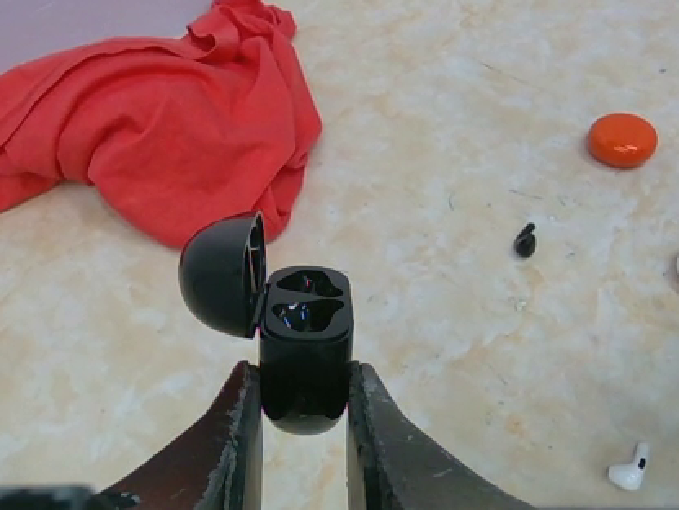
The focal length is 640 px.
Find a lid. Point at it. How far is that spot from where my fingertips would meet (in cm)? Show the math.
Where the fingertips would meet: at (309, 380), depth ≈ 14.9 cm
Lid: at (222, 272), depth ≈ 13.3 cm
Ahead = object depth − fingertip depth = 13.3 − 14.9 = -1.6 cm
Right of the fingertips ≈ -1.8 cm
Down from the fingertips ≈ -2.5 cm
Straight-line distance = √(ahead² + right² + down²) = √((-1.6)² + (-1.8)² + (-2.5)²) = 3.5 cm
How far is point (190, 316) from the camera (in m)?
0.43
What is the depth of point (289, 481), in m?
0.08
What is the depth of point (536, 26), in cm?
60.1
